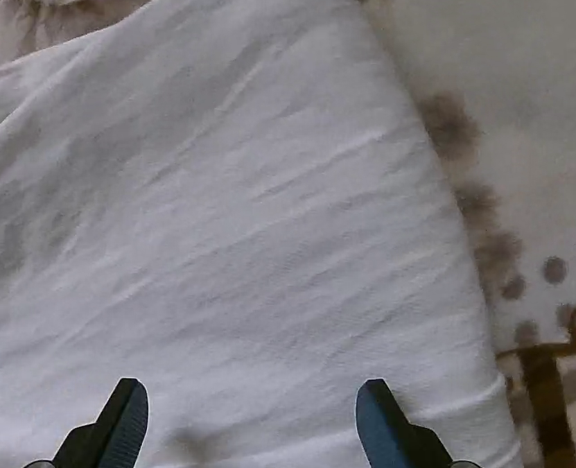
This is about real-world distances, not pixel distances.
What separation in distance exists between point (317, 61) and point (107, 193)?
7.3 centimetres

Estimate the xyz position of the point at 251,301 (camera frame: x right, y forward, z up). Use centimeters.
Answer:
(-1.0, 11.4, -1.8)

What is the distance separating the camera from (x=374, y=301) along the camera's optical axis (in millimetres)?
110

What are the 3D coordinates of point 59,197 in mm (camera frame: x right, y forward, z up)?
(-73, 124, 13)

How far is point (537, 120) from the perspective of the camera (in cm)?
11.1

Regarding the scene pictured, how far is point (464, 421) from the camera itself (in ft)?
0.336

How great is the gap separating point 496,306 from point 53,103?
149mm

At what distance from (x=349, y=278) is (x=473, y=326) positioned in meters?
0.037

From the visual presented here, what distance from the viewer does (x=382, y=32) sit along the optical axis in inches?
4.74

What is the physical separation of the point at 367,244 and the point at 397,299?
0.017m

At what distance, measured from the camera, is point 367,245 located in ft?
0.357

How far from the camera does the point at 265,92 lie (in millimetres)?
113

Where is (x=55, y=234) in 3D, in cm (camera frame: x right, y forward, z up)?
(-7.6, 12.5, 0.1)

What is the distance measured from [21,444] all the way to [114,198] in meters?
0.103

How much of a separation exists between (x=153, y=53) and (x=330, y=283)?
0.275ft

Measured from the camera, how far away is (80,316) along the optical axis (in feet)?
0.404

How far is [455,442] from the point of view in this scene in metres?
0.101

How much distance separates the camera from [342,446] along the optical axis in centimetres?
10.7
